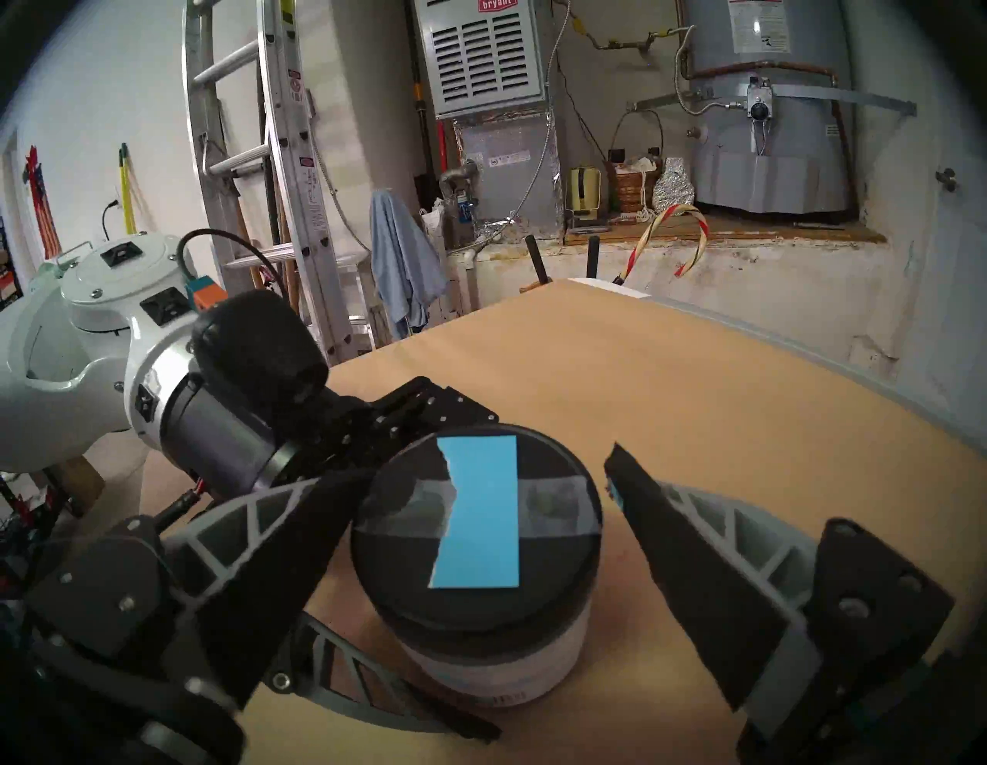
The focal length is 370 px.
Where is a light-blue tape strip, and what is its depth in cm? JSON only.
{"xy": [478, 545], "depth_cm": 9.1}
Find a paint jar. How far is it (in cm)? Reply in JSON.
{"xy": [502, 646], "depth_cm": 8.4}
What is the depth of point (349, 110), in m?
1.17
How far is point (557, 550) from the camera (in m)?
0.09
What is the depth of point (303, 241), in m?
1.04
